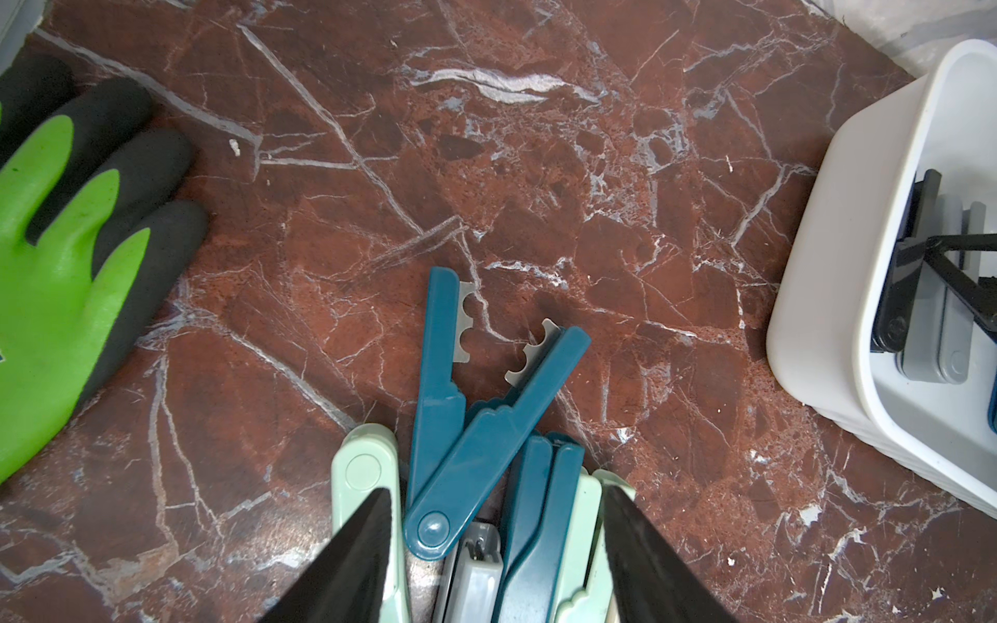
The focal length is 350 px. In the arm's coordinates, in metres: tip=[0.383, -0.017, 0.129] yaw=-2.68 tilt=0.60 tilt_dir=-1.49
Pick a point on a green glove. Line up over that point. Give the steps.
Green glove: at (98, 249)
Where the gripper would land: (453, 426)
Offset right in the picture ≈ -0.161 m
Offset up in the picture ≈ 0.081 m
Picture right, in the arm's axes = (cos(yaw), sin(yaw)) = (cos(-2.68), sin(-2.68)) = (-0.895, -0.445)
Picture up, in the arm's axes = (-sin(yaw), cos(yaw)) = (0.445, -0.895)
Move = offset right × picture right + offset up × picture up = -0.161 × (-0.895, -0.445) + 0.081 × (0.445, -0.895) = (0.180, -0.001) m
Goal = tip + move = (0.383, -0.017) + (0.180, -0.001) = (0.563, -0.018) m
Distance to move = √(0.180² + (-0.001)²) = 0.180 m
Lined up before moving (within 0.02 m)? 0.180 ≥ 0.02, so no
